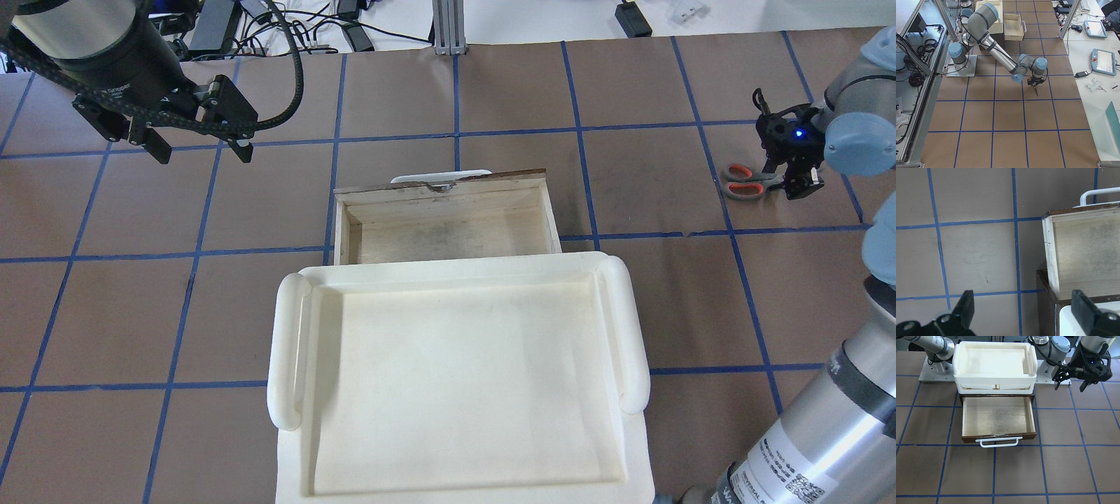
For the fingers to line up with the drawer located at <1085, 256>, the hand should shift 16.5 centimetres to the right.
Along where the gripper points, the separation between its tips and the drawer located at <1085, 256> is 24.6 centimetres.
